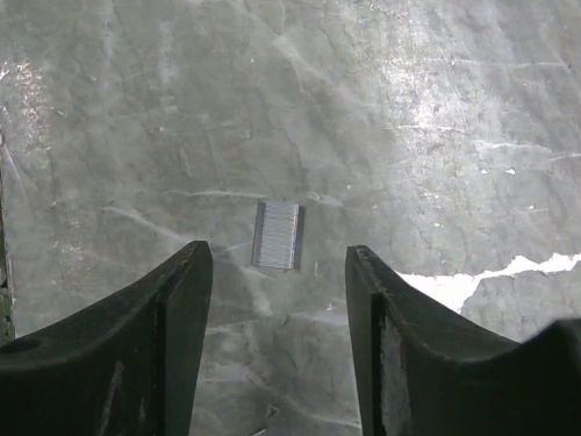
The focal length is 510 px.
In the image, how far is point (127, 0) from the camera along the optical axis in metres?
0.162

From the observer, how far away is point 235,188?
15.8 cm

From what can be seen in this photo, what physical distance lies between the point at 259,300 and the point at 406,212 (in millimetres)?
54

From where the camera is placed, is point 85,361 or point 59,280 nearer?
point 85,361

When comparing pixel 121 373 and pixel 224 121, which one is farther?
pixel 224 121

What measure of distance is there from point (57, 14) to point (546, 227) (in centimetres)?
17.4

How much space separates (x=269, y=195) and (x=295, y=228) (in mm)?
13

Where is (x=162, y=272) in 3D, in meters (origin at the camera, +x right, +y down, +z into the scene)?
(-0.030, 0.013, 0.118)

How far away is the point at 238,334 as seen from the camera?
0.505 feet

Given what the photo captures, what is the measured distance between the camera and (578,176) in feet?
0.549

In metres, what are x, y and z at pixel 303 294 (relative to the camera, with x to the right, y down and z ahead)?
(0.004, 0.023, 0.157)

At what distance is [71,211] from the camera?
0.505ft

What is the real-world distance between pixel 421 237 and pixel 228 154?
2.63 inches

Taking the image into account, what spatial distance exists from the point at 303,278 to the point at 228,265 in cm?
2.4

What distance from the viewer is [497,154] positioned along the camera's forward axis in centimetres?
16.6

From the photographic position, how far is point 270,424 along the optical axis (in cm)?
15.2

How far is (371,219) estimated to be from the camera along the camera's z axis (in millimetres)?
160

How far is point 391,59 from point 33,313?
137mm

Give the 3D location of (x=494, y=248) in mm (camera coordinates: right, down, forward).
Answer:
(66, 10, 163)

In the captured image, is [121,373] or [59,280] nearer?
[121,373]

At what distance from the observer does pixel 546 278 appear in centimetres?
16.3
